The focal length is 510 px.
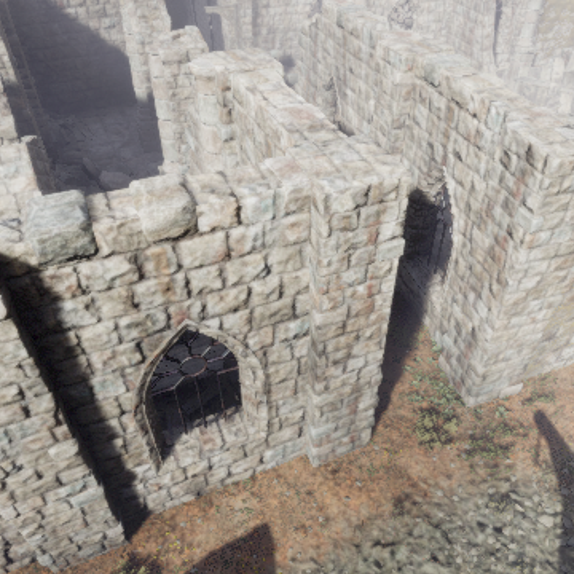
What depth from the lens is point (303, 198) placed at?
21.4ft

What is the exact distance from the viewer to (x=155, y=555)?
9.08m

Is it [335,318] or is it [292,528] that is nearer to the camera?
[335,318]

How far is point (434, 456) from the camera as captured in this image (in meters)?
10.4

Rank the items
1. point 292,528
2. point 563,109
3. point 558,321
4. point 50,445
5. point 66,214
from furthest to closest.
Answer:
point 563,109
point 558,321
point 292,528
point 50,445
point 66,214

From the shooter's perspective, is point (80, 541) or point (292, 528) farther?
point (292, 528)

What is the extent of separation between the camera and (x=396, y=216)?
6874mm

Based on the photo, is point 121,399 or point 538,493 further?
point 538,493

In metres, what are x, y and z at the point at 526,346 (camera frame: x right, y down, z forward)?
(5.00, 1.24, 10.39)

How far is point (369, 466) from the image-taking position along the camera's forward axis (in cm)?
1030

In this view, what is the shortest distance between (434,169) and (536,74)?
16.8 meters

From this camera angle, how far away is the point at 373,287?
7609mm

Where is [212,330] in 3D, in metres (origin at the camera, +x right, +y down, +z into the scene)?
(-1.04, 0.63, 7.32)

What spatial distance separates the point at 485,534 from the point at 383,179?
6.87 m

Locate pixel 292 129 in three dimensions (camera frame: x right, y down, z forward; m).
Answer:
(0.10, -2.34, 7.63)

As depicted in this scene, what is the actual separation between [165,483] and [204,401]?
2.06 meters

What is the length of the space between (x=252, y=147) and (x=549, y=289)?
612cm

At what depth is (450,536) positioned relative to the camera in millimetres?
9110

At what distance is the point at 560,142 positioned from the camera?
25.2ft

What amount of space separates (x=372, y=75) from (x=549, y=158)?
7079mm

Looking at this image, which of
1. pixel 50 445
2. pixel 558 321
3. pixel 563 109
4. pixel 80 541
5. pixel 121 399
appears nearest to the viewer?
pixel 50 445

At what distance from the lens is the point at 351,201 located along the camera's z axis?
252 inches

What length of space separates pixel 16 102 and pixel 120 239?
32.7 feet
